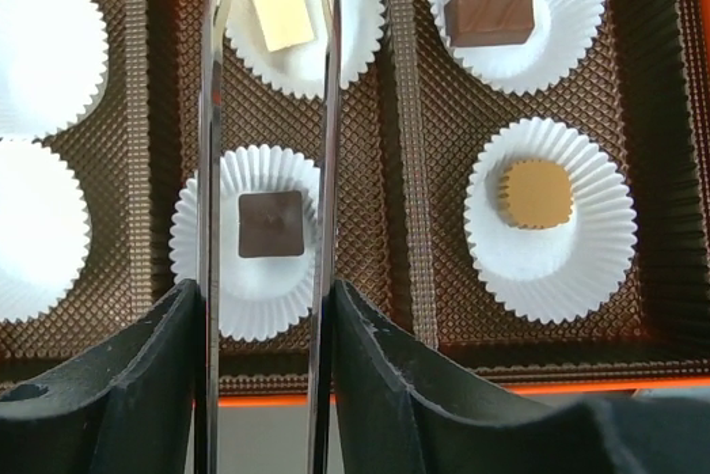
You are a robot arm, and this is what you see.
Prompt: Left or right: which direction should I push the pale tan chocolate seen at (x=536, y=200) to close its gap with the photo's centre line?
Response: Left

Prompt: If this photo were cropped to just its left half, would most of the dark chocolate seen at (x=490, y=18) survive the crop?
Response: No

